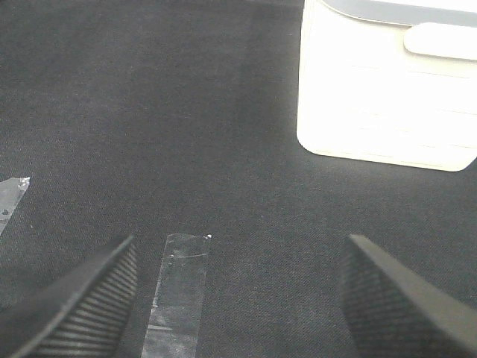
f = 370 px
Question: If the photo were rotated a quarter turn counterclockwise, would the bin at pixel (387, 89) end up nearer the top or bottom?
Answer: top

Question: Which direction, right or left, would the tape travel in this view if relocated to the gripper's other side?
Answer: right

